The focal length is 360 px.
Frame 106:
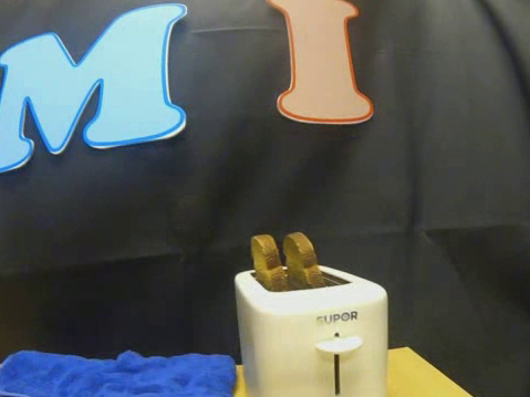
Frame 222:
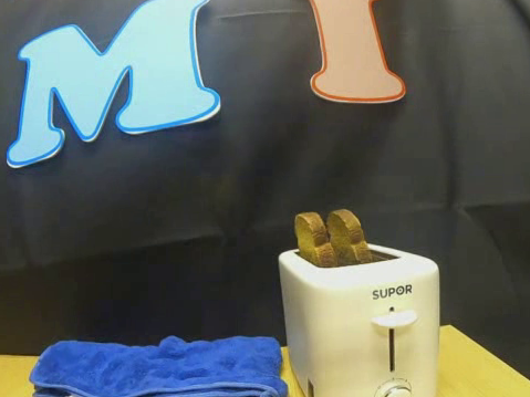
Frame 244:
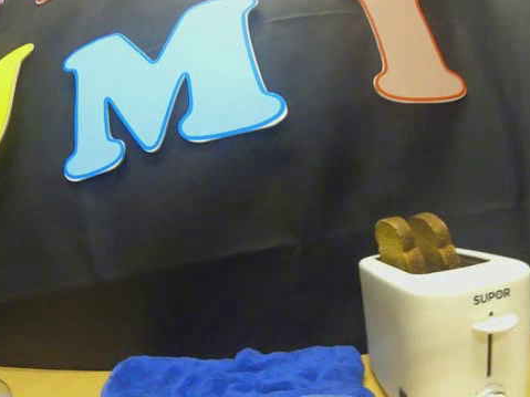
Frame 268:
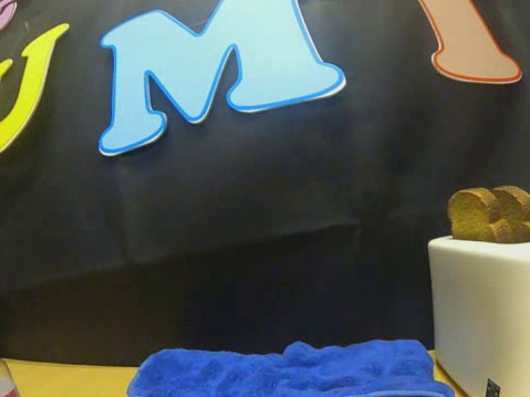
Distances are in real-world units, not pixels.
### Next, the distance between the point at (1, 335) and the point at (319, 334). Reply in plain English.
Close to 592mm.

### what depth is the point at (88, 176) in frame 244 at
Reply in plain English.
It's about 501mm away.

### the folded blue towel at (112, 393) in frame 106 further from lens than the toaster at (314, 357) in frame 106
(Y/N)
Y

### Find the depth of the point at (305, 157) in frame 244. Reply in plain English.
Looks like 478mm.

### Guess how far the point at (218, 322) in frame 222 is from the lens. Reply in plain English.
I'd say 478mm.

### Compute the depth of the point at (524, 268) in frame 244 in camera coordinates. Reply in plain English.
About 226mm from the camera.

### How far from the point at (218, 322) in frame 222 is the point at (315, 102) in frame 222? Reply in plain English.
Roughly 394mm.

